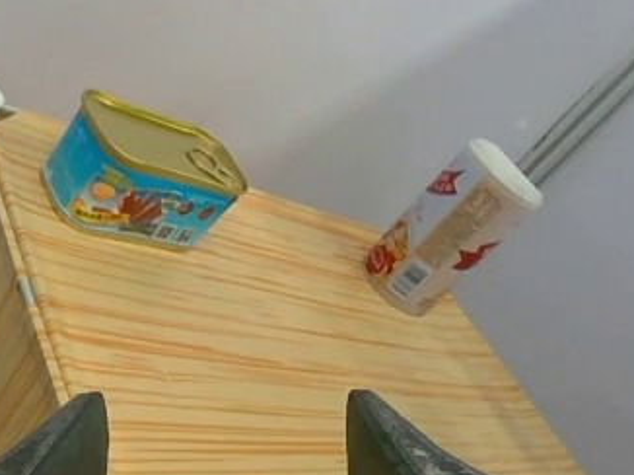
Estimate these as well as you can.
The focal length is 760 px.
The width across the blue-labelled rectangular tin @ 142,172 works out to 0.10 metres.
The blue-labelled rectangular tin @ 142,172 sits 0.36 metres from the camera.
